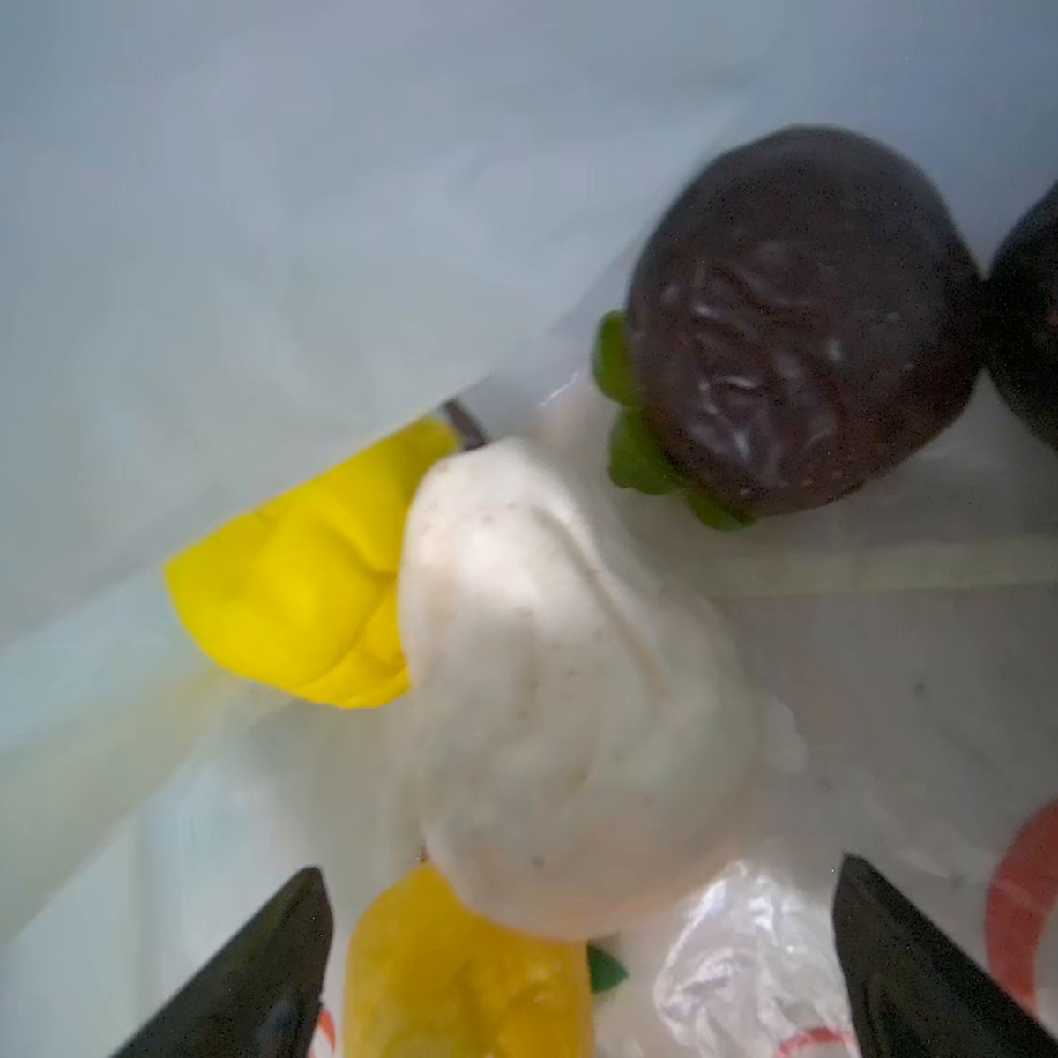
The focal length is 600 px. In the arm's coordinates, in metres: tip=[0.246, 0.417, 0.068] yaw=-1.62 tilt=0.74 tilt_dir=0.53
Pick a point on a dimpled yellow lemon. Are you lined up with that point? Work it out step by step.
Dimpled yellow lemon: at (456, 986)
Where the gripper would land if it went straight down: (586, 874)
Gap right in the image: about -0.030 m
Gap up in the image: about -0.026 m
Image right, in the arm's axes = (cos(yaw), sin(yaw)) = (cos(-1.62), sin(-1.62)) = (-0.049, -0.999)
Image up, in the arm's axes = (-sin(yaw), cos(yaw)) = (0.999, -0.049)
Move = gap right * image right + gap up * image up = -0.030 * (-0.049, -0.999) + (-0.026) * (0.999, -0.049) = (-0.025, 0.031) m
New position = tip + move = (0.246, 0.417) + (-0.025, 0.031) = (0.221, 0.448) m
Distance to move = sqrt((-0.025)^2 + 0.031^2) = 0.040 m
Lined up (within 0.02 m)? 0.040 >= 0.02, so no
